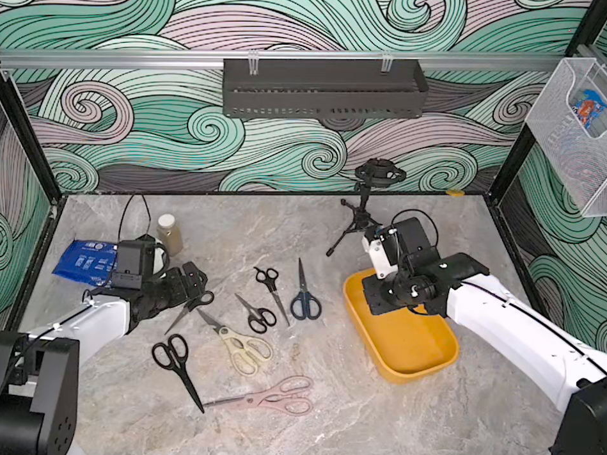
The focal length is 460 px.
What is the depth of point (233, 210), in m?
1.213
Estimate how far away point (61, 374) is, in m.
0.468
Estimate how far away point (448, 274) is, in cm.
60.1
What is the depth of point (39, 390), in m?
0.465
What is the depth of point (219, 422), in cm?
85.8
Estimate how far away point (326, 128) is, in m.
1.137
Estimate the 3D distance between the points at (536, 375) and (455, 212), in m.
0.768
